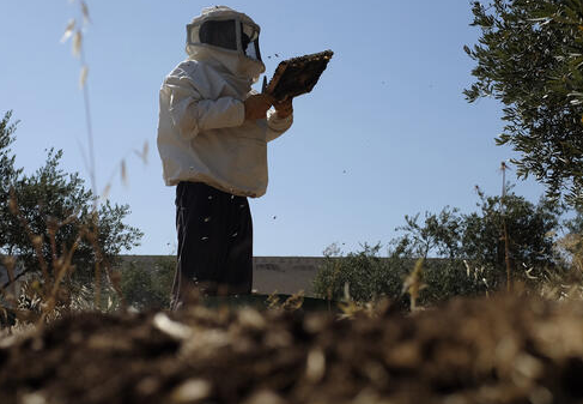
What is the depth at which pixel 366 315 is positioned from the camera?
96.0 inches

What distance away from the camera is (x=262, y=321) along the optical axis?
67.6 inches

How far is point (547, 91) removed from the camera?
9278 mm

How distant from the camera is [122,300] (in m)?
2.69

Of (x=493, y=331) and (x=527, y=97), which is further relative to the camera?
(x=527, y=97)

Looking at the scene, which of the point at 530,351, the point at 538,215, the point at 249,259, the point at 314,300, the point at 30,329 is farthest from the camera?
the point at 538,215

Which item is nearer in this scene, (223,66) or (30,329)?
(30,329)

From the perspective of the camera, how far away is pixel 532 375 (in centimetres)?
124

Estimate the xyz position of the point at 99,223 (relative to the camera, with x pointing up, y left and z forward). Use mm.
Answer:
(-596, 5295, 20798)

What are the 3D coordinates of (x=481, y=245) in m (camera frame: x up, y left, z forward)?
(-1.29, -5.71, 22.69)

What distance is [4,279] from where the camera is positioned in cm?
2704

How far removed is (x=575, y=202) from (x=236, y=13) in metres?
3.74

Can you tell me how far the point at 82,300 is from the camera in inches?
157

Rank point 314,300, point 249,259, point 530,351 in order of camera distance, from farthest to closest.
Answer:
point 249,259
point 314,300
point 530,351

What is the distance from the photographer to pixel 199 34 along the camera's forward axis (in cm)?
677

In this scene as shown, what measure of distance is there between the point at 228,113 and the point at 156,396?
15.6ft

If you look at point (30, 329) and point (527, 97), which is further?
point (527, 97)

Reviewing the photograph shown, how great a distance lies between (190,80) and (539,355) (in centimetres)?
521

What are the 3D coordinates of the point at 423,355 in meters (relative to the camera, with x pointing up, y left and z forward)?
(-0.27, -0.23, 1.33)

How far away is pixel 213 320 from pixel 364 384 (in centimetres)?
66

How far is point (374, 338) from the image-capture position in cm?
151

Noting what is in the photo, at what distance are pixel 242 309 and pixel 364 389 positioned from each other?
69 centimetres

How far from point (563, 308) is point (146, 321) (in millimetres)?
1038
